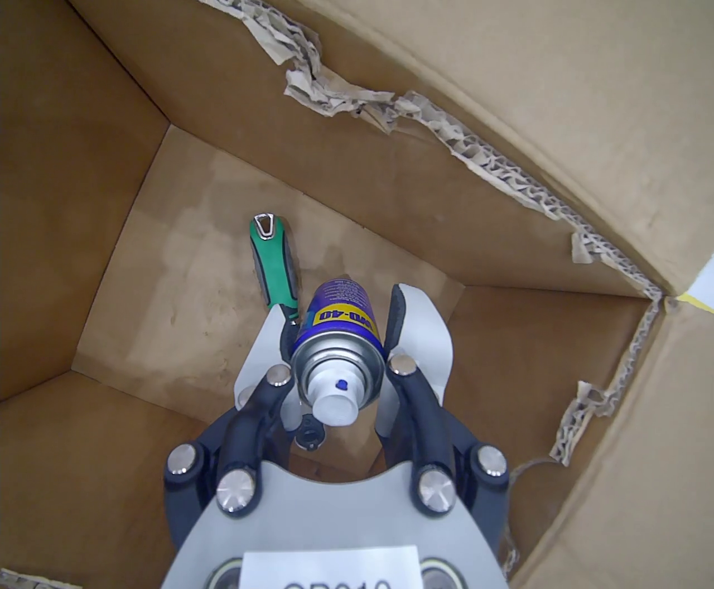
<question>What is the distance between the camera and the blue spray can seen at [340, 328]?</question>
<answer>Its depth is about 94 millimeters.</answer>
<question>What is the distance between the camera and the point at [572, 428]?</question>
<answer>Its depth is about 126 millimeters.</answer>
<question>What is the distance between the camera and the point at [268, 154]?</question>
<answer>Its depth is about 180 millimeters.</answer>
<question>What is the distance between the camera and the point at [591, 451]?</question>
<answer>Its depth is about 119 millimeters.</answer>
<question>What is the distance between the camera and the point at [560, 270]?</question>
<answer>Its depth is about 138 millimeters.</answer>
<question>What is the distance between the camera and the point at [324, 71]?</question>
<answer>Its depth is about 87 millimeters.</answer>
